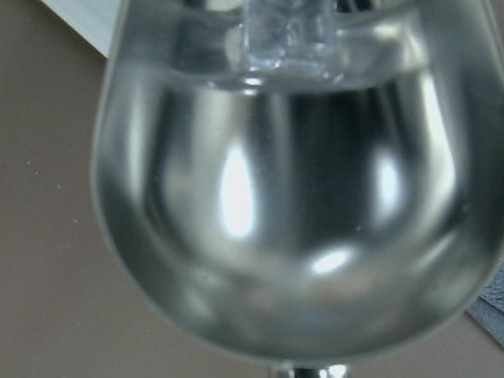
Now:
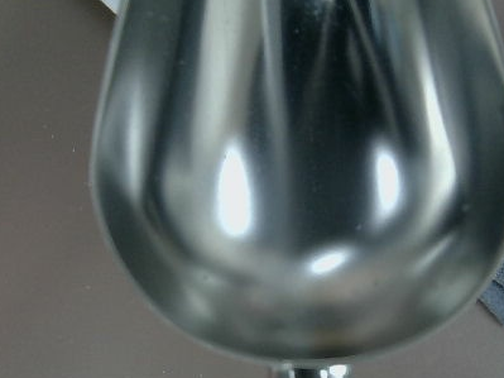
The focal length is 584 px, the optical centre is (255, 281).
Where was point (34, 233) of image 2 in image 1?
[22, 271]
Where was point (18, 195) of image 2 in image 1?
[3, 233]
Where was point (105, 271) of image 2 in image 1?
[95, 307]
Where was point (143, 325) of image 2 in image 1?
[136, 361]
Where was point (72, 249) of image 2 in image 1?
[61, 286]
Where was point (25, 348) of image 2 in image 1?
out of view
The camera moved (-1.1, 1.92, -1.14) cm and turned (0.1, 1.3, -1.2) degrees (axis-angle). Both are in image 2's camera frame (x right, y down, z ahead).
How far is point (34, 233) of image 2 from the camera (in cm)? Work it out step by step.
Same point in image 1: (22, 271)
Lens distortion: small
Without the rotation = (22, 271) rotated by (-0.1, -1.3, 1.2) degrees = (7, 267)
Disparity in y = 267 - 233 = 34 px
Pixels from centre = 267 - 281 = -14 px
Depth = (focal length * move down - pixels from centre * move ahead) / disparity = (584 * 1.92 - (-14) * (-1.14)) / 34 = (1121.28 - 15.96) / 34 = 1105.32 / 34 = 32.5 cm
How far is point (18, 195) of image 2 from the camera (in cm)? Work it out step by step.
Same point in image 1: (3, 233)
Lens distortion: small
Without the rotation = (3, 233) rotated by (-0.1, -1.3, 1.2) degrees = (-12, 228)
Disparity in y = 228 - 195 = 33 px
Pixels from centre = 228 - 281 = -53 px
Depth = (focal length * move down - pixels from centre * move ahead) / disparity = (584 * 1.92 - (-53) * (-1.14)) / 33 = (1121.28 - 60.42) / 33 = 1060.86 / 33 = 32.1 cm
